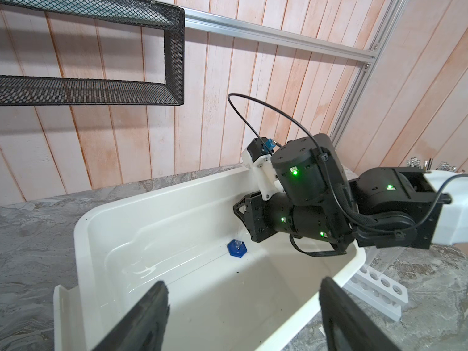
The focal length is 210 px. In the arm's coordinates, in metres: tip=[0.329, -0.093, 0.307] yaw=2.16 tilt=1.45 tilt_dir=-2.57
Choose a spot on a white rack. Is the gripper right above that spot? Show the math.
White rack: pixel (379, 285)
Going straight down, the gripper lands: below the image
Offset right in the image ≈ 0.312 m
Offset up in the image ≈ 0.168 m
Image right, in the arm's axes = (cos(yaw), sin(yaw)) = (cos(2.16), sin(2.16)) = (-0.556, 0.831)
Image up, in the arm's axes = (-sin(yaw), cos(yaw)) = (-0.831, -0.556)
Move = offset right · image right + offset up · image up = 0.312 · (-0.556, 0.831) + 0.168 · (-0.831, -0.556) = (-0.313, 0.166) m
Goal = tip + move = (0.329, -0.093) + (-0.313, 0.166) = (0.016, 0.073) m
Distance to move = √((-0.313)² + 0.166²) = 0.354 m
Lined up (within 0.02 m)? 0.354 ≥ 0.02, so no
